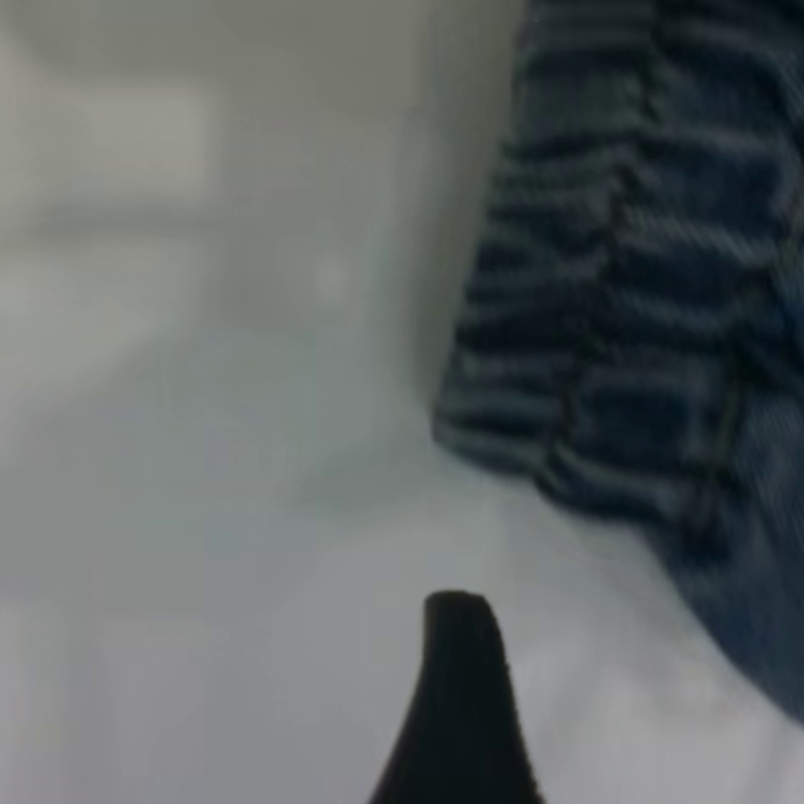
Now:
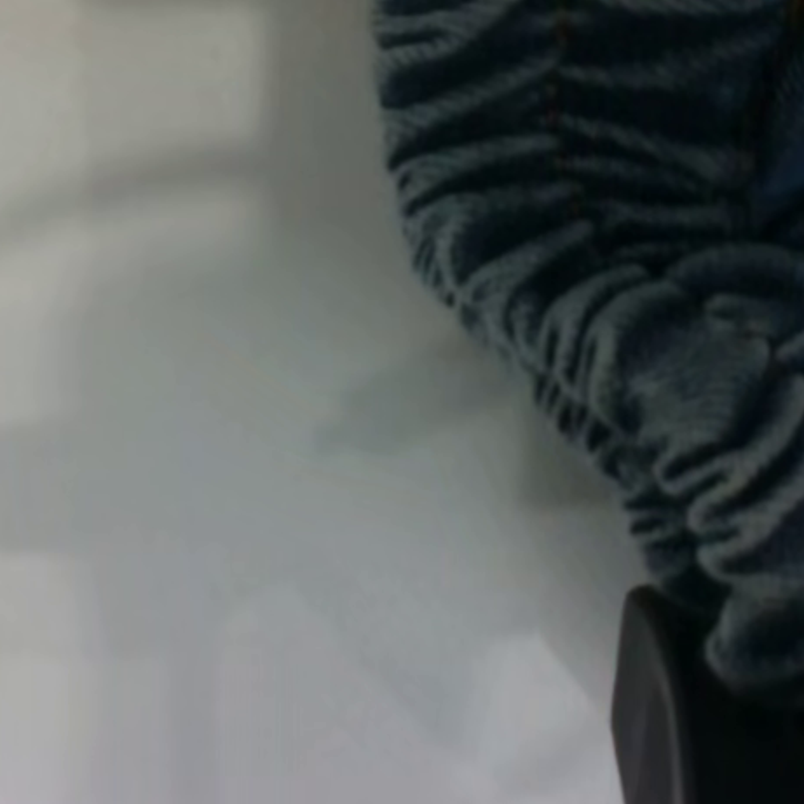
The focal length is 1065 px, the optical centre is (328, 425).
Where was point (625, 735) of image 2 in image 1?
on the gripper
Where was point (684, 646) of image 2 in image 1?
on the gripper
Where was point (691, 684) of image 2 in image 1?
on the gripper
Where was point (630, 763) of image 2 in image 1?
on the gripper
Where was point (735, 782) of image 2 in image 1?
on the gripper
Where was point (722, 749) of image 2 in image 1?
on the gripper
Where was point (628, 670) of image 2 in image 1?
on the gripper
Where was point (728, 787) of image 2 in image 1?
on the gripper
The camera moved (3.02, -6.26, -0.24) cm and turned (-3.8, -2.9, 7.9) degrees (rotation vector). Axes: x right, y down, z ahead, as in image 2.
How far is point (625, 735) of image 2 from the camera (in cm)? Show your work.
Match in image 1: it moves with the camera, so can't triangulate
Estimated depth ≈ 12.7 cm
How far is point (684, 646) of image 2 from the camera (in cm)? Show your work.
Match in image 1: it moves with the camera, so can't triangulate
Estimated depth ≈ 11.2 cm
